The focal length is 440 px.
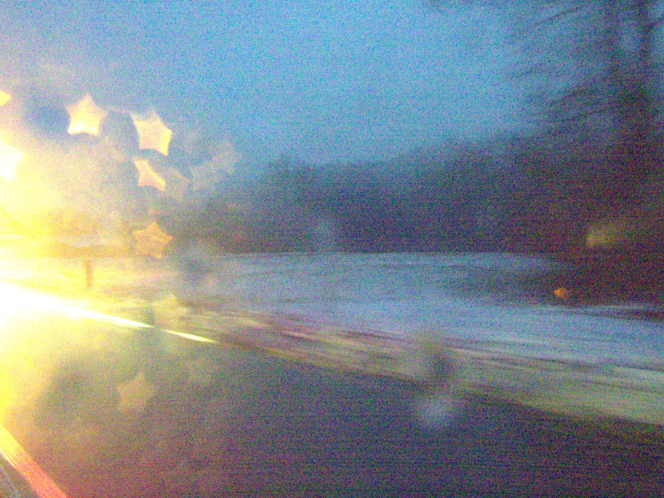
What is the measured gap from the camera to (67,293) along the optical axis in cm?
1699

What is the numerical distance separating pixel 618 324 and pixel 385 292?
10.3 m

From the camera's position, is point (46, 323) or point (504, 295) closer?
point (46, 323)

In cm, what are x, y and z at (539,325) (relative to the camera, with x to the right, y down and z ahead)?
(344, 124, 718)

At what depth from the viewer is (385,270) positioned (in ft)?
95.7

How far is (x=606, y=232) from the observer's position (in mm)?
11017

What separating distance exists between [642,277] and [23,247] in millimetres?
95213

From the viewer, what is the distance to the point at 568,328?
6.72 m

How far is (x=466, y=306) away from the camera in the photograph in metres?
11.3

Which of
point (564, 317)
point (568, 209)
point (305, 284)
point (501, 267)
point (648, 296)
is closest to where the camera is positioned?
point (564, 317)

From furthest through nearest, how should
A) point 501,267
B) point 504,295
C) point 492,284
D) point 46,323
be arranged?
point 501,267 > point 492,284 > point 504,295 > point 46,323

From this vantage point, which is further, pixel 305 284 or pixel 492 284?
pixel 305 284

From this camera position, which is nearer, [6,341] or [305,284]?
[6,341]

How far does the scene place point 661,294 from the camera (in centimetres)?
919

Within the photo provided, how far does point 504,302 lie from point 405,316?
5.02 m

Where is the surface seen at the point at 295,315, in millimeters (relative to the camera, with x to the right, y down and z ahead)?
(-723, 1312, 9111)

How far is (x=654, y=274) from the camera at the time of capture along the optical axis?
30.7 feet

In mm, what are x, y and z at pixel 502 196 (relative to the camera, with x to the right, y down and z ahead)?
(5233, -1542, 13301)

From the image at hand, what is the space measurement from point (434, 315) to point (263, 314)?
11.4 feet

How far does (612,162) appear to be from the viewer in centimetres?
1394

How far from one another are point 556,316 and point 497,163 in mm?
17199

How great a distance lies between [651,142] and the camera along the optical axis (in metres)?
14.4

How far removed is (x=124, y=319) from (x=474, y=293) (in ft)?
35.0
